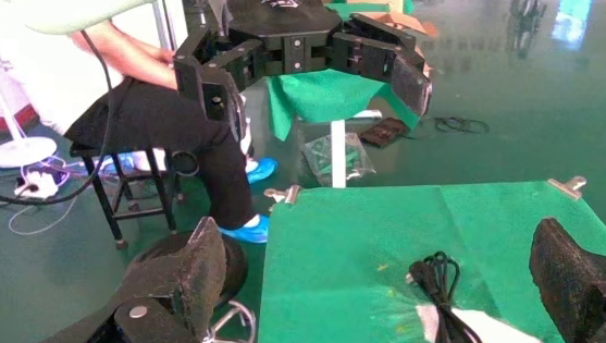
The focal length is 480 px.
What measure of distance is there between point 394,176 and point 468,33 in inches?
90.16

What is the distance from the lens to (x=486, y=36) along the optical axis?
3795 mm

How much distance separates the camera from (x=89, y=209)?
6.999 ft

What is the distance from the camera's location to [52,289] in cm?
174.5

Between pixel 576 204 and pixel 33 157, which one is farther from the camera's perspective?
pixel 33 157

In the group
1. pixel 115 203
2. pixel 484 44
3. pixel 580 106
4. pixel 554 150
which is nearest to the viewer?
pixel 115 203

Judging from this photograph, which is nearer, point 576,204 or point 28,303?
point 576,204

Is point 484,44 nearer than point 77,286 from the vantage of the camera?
No

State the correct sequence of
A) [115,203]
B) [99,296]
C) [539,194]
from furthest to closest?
1. [115,203]
2. [99,296]
3. [539,194]

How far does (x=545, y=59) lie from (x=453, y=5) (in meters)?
1.407

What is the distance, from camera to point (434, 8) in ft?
14.710

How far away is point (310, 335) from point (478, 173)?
176.5 cm

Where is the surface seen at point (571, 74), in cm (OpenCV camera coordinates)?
(184.8, -66.9, 314.6)

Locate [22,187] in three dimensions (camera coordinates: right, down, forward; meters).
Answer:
(-1.214, 0.075, 2.164)

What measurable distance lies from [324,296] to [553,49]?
3.598 metres

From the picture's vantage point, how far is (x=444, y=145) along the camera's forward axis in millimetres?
2405

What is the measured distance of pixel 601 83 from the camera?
9.866 ft

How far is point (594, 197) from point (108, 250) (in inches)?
80.69

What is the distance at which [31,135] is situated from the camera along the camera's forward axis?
2651 mm

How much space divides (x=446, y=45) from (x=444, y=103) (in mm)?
1075

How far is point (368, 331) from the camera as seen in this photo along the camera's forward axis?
24.77 inches

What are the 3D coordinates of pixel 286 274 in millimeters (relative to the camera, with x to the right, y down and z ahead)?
(-24, 162, 740)

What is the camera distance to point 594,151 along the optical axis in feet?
7.519
